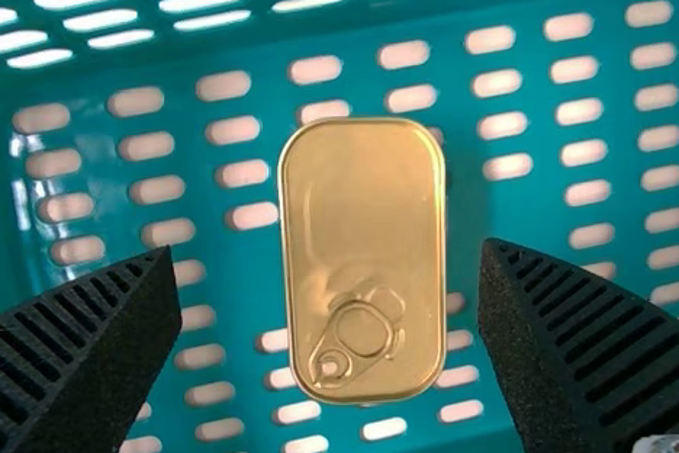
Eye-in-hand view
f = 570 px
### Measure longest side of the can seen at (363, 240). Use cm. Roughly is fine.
Maybe 10 cm.

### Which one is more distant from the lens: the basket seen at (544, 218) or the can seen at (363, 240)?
The basket.

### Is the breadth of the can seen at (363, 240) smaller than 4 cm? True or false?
False.

